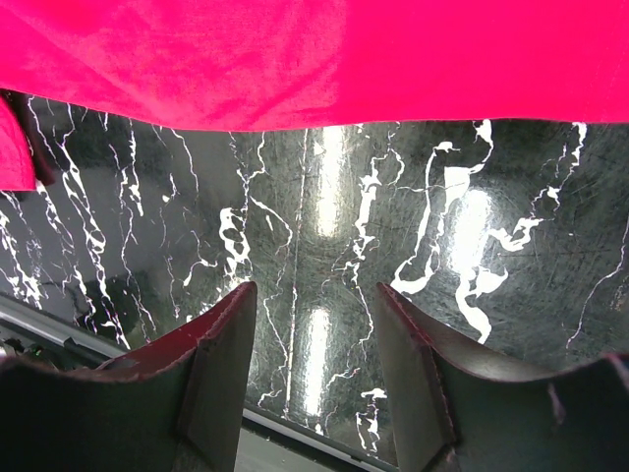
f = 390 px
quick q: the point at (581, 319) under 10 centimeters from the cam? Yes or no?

No.

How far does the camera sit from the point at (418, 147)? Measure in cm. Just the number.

20.4

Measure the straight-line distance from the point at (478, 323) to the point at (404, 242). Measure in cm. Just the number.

6.8

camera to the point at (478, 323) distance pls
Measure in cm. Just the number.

23.4

